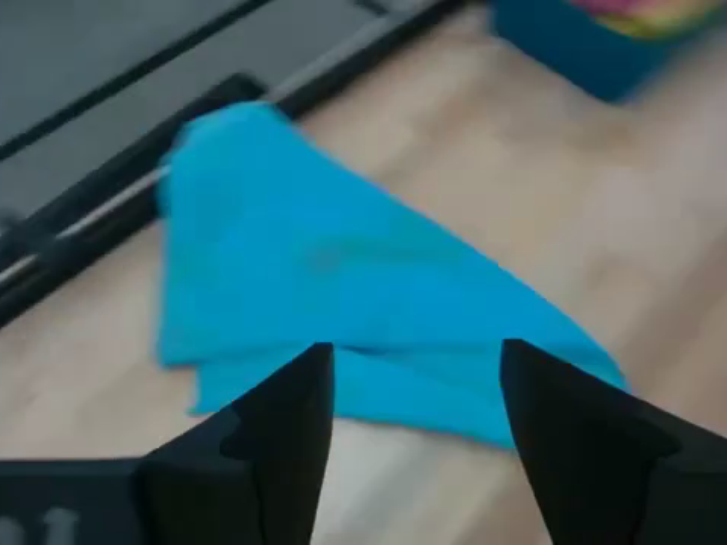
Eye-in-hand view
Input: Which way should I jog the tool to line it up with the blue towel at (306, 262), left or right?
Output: Left.
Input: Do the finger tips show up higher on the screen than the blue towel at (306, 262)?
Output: No.
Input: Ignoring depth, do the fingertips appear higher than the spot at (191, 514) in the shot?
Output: Yes.
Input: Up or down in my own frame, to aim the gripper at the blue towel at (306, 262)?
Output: Down.
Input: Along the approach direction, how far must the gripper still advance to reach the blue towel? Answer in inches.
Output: 9.7 inches.
